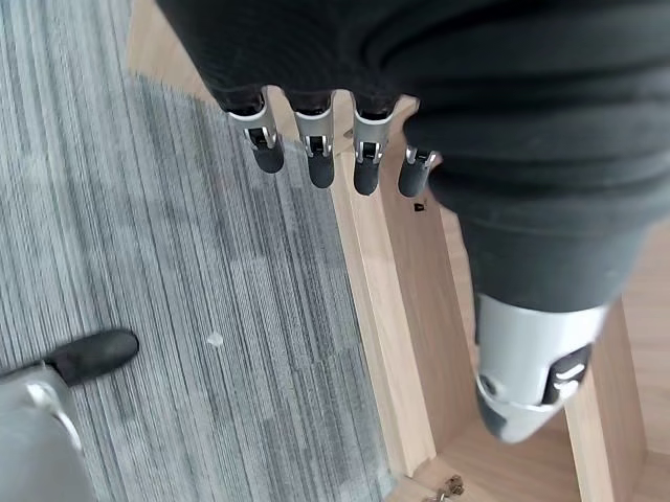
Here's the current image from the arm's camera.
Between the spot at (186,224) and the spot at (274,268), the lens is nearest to the spot at (186,224).
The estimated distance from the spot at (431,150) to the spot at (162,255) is 58.1 cm.
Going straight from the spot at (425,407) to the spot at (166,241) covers 68.1 cm.
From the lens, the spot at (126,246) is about 52.0 cm away.
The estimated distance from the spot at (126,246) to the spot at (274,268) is 25.7 cm.
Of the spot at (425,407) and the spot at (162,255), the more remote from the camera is the spot at (425,407).
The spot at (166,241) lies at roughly 55.7 cm from the camera.
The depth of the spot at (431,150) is 6.2 cm.
